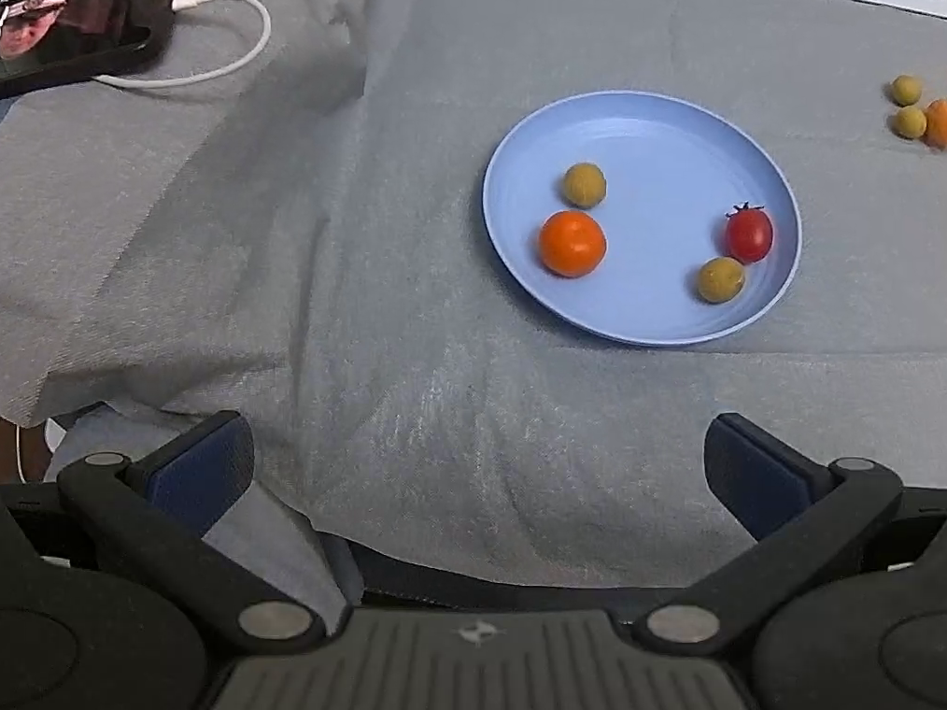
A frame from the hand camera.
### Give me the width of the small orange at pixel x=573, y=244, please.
It's about 38 millimeters across.

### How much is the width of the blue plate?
Looks like 196 millimeters.

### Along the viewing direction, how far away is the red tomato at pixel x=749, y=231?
That's 393 millimeters.

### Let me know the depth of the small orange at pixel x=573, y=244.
Depth: 386 millimeters.

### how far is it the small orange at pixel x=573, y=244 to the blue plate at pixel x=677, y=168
Best guess: 109 millimeters.

